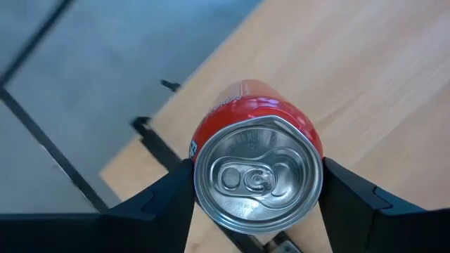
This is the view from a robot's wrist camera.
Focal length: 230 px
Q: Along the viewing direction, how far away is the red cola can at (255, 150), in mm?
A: 93
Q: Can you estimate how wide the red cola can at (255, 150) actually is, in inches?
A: 2.3
